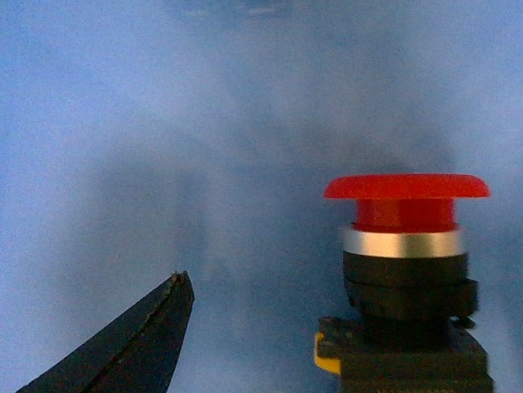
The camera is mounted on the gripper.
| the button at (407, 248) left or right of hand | Right |
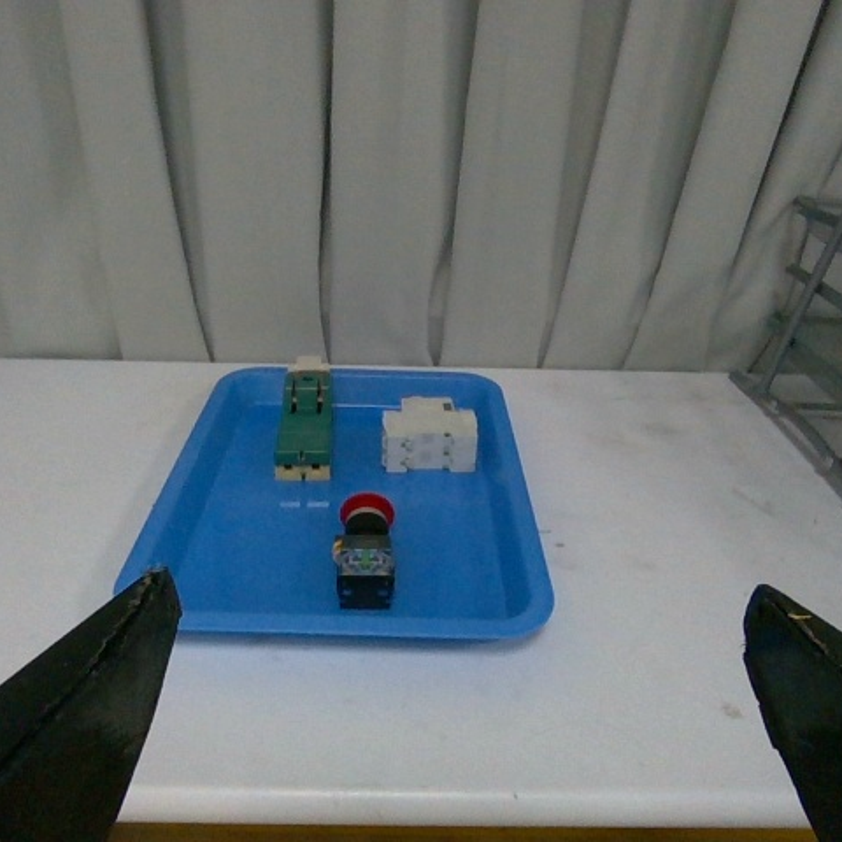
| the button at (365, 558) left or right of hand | Left |
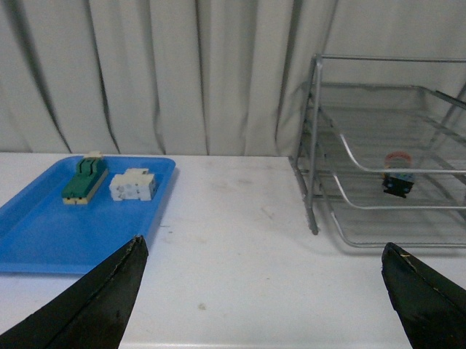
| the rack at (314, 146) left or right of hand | Right |
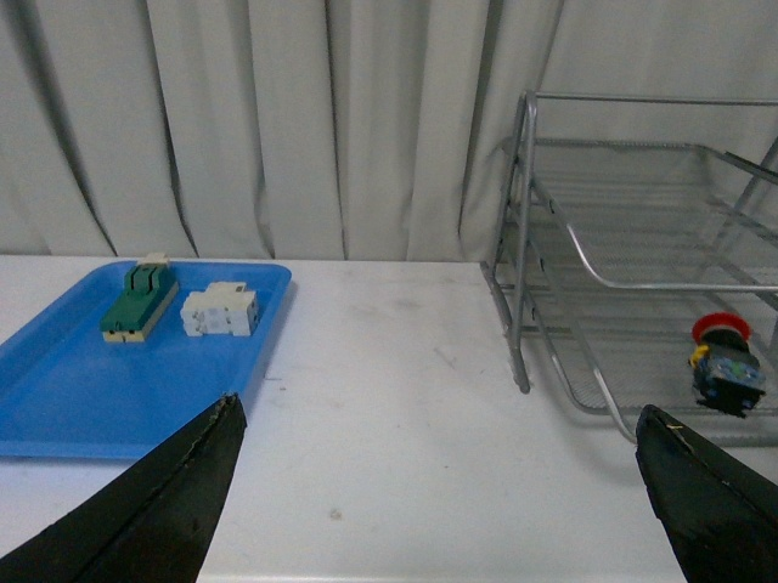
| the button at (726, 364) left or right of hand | Right |
